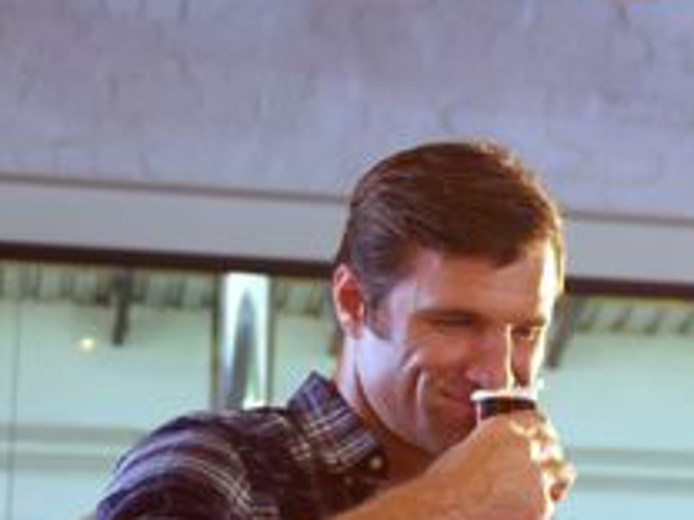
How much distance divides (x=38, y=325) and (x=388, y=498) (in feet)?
10.8

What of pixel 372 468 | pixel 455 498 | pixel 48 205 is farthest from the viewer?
pixel 48 205

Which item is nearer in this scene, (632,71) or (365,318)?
(365,318)

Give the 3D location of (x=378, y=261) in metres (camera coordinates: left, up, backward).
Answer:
(-0.03, 0.00, -2.38)

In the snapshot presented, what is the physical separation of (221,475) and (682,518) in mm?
3316

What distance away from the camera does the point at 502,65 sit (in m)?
5.28

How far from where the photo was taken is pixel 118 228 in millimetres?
5107

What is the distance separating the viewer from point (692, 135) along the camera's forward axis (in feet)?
17.4

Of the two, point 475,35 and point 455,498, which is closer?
point 455,498

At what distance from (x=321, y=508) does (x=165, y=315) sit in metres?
2.97

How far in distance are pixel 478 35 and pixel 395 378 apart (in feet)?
9.85

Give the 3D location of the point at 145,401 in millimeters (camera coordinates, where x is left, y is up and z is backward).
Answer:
(416, -294, -5249)

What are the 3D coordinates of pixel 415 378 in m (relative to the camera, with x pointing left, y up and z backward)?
(-0.06, -0.11, -2.35)

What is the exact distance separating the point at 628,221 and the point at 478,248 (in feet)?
9.77

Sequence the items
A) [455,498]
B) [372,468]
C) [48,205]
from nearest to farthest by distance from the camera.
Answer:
[455,498] → [372,468] → [48,205]

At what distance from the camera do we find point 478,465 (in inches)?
80.1

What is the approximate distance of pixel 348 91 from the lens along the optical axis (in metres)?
5.21

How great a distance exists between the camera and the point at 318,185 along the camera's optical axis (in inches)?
203

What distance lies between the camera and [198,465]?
2190 mm

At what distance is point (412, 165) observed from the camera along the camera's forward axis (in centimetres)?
237

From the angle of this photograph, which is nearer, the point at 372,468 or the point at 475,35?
the point at 372,468

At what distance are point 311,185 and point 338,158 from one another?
0.08 meters

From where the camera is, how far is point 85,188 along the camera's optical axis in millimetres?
5107
